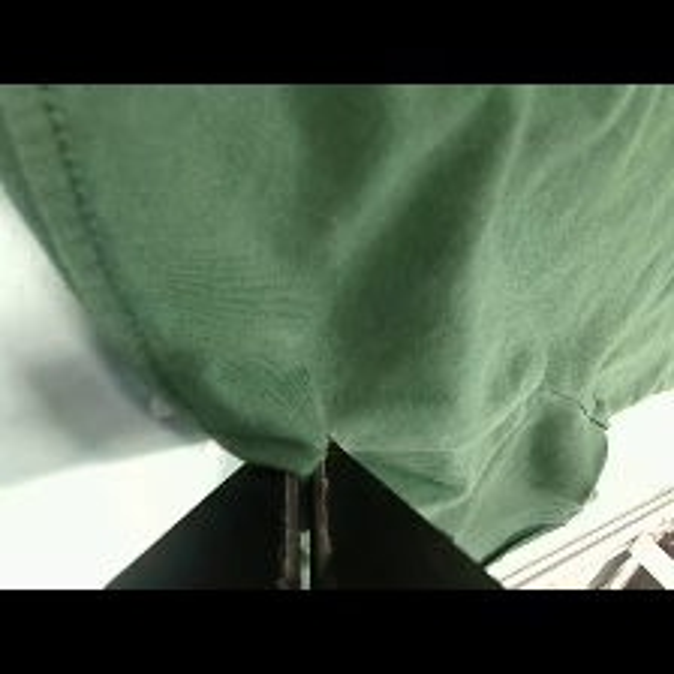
| point (97, 510) observed depth | 158 mm |
| lens-to-point (94, 347) distance | 133 mm |
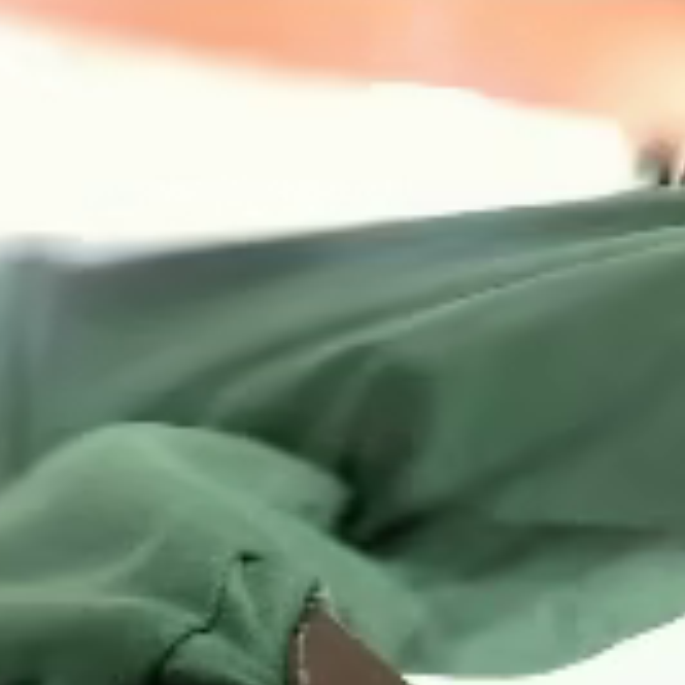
| point (2, 182) observed depth | 652 mm |
| lens-to-point (270, 193) distance | 824 mm |
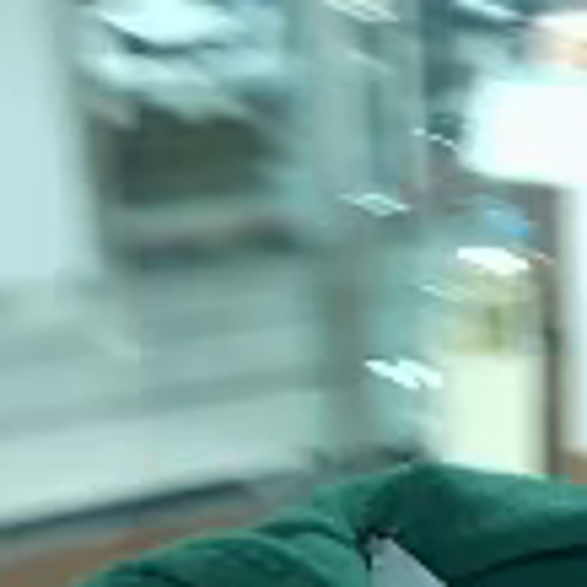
| point (368, 218) observed depth | 2561 mm |
| lens-to-point (433, 218) distance | 2586 mm |
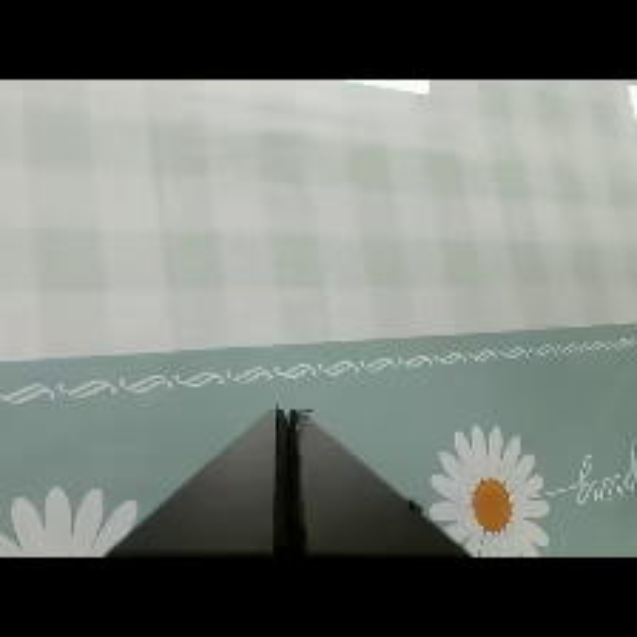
| point (422, 120) observed depth | 574 mm |
| lens-to-point (277, 314) distance | 468 mm |
